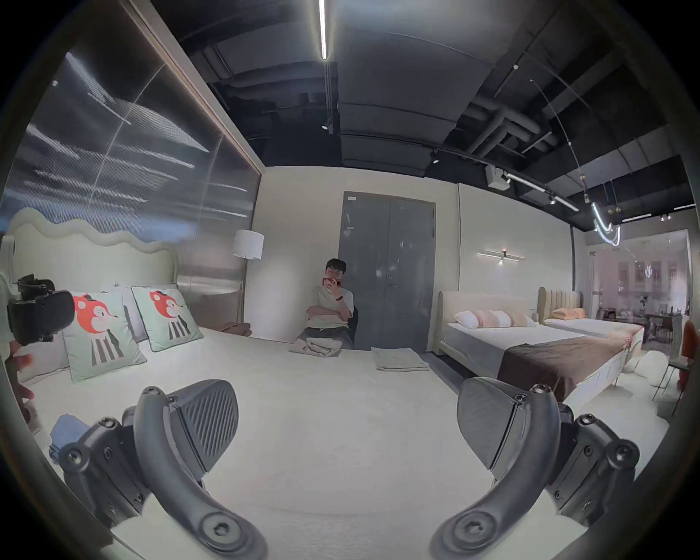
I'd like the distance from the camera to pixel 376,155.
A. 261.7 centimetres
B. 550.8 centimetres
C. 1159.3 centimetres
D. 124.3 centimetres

A.

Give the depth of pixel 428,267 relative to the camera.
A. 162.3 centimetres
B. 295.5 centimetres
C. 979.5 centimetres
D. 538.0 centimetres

B.

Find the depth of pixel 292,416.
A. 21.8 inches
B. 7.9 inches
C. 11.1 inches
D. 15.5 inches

A.

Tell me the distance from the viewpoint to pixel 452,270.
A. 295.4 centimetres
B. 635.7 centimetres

A.

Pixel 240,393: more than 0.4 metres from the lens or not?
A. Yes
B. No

A.

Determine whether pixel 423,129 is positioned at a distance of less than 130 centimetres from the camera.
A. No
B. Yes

A.

